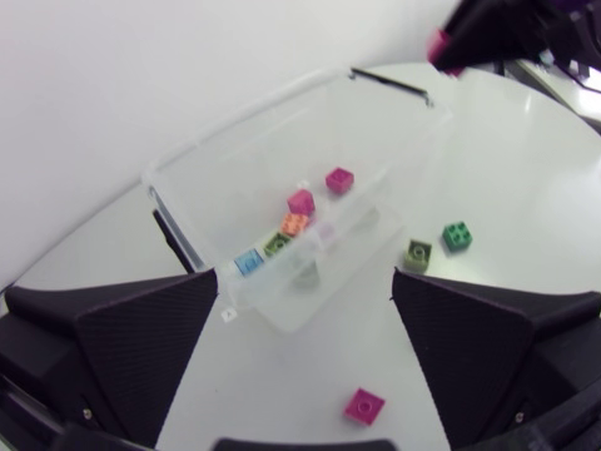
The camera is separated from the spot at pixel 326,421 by 24 centimetres.
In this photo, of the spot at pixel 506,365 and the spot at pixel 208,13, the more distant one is the spot at pixel 208,13.
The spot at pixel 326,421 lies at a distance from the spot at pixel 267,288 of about 19 centimetres.
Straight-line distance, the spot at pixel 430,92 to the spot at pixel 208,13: 55 centimetres.
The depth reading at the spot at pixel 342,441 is 23 centimetres.
